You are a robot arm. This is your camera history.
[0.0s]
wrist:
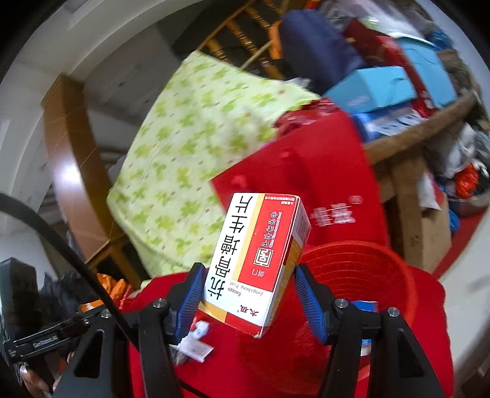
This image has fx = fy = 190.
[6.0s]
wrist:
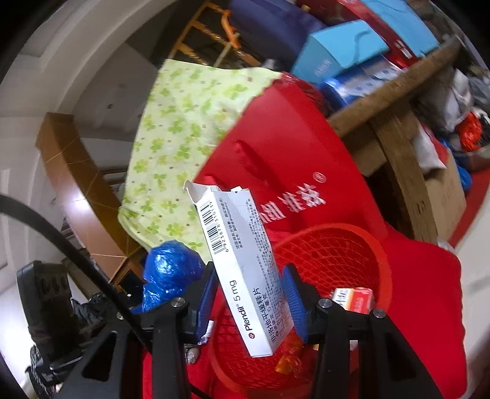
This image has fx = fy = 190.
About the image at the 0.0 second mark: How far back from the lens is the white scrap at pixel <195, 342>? Its depth is about 0.37 m.
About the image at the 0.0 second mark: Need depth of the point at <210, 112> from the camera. Roughly 0.86 m.
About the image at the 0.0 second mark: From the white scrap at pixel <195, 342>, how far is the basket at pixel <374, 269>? Roughly 0.42 m in a straight line.
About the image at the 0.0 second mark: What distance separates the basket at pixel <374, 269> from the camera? The camera is 0.23 m from the basket at pixel <374, 269>.
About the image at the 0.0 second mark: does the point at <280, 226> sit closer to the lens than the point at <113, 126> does yes
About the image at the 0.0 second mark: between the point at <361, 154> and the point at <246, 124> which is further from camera The farther one is the point at <246, 124>.
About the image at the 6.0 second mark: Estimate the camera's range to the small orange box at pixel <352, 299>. Looks like 0.17 m.
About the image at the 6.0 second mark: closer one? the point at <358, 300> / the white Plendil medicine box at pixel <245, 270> The white Plendil medicine box at pixel <245, 270>, by the look of it.
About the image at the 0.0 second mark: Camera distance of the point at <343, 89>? About 0.40 m.
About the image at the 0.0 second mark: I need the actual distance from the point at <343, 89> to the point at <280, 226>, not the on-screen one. They're about 0.53 m apart.
